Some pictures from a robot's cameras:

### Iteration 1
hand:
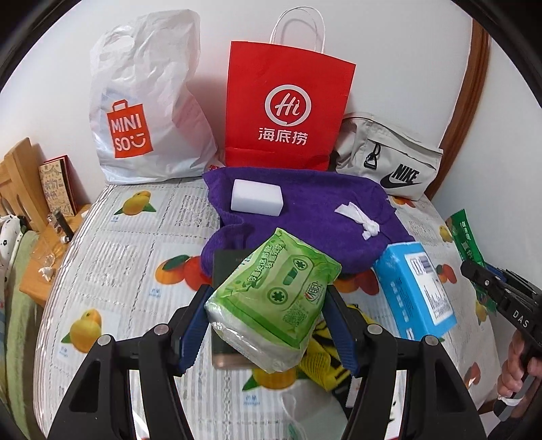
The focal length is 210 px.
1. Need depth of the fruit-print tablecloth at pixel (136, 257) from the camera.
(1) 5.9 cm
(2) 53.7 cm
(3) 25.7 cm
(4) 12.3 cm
3

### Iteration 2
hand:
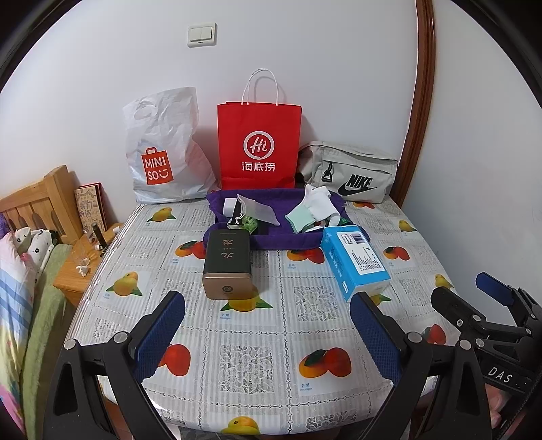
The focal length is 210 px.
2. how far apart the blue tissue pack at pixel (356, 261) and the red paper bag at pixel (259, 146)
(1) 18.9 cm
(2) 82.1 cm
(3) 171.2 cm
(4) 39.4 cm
4
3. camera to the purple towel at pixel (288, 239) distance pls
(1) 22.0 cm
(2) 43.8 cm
2
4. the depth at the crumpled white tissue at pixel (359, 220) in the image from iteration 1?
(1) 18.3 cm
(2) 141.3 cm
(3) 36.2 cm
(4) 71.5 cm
3
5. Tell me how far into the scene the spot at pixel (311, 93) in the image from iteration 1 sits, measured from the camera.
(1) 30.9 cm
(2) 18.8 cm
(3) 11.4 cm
1
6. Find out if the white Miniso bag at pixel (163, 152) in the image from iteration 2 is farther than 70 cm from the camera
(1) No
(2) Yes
1
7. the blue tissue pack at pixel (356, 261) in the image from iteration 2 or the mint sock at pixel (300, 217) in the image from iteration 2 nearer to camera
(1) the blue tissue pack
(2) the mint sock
1
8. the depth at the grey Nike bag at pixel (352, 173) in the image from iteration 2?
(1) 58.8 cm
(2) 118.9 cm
1
